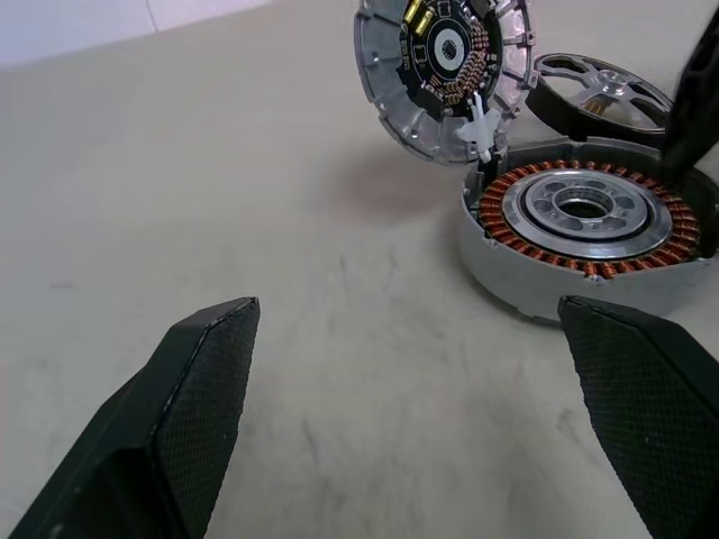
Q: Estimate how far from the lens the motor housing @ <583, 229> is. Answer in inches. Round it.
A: It's roughly 6 inches from the lens.
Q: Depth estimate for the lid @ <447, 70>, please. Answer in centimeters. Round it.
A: Roughly 17 centimeters.
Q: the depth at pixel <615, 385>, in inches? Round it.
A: Its depth is about 3 inches.
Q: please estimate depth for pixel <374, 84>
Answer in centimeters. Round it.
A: Looks like 16 centimeters.
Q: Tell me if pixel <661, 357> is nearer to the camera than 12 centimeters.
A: Yep.
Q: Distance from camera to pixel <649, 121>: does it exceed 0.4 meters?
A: Nope.
